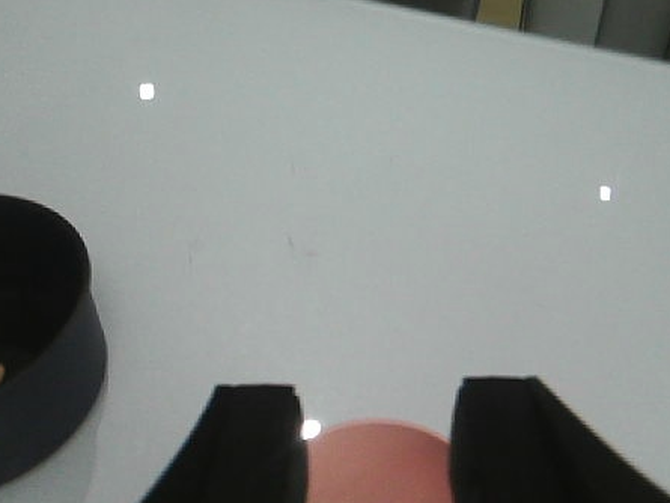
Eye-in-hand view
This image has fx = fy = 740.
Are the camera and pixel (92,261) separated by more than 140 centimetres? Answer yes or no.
No.
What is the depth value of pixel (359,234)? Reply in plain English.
The estimated depth of pixel (359,234) from the camera is 58.6 centimetres.
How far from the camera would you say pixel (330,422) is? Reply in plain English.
The picture puts pixel (330,422) at a depth of 46.6 centimetres.
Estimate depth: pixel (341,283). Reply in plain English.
From the viewpoint of this photo, pixel (341,283) is 54.9 centimetres away.
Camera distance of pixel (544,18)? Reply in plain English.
Pixel (544,18) appears at a camera distance of 112.7 centimetres.
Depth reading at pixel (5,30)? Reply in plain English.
Looking through the camera, pixel (5,30) is about 80.0 centimetres away.
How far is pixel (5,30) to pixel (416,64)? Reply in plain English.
The 3D distance between pixel (5,30) and pixel (416,64) comes to 43.6 centimetres.
